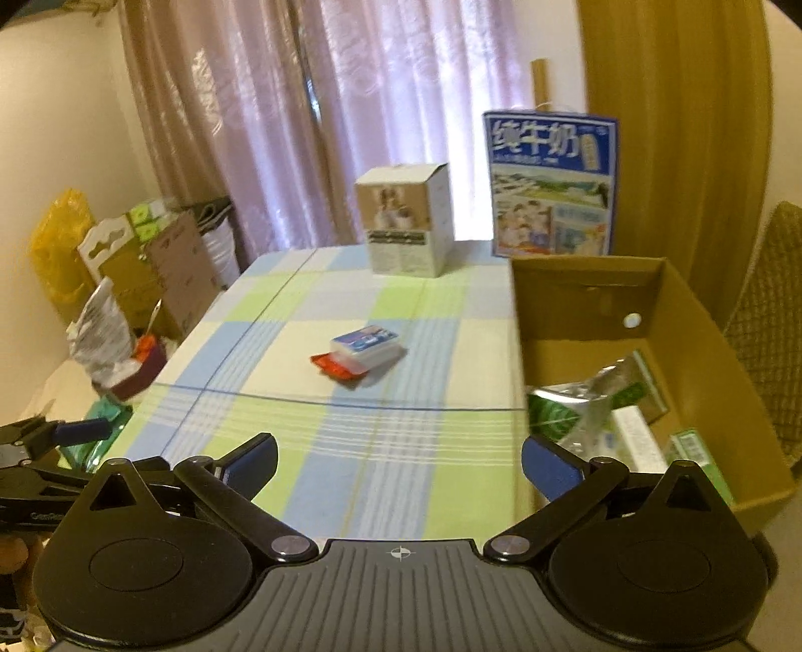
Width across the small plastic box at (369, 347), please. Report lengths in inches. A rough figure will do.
2 inches
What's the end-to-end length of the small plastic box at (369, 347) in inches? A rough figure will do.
3 inches
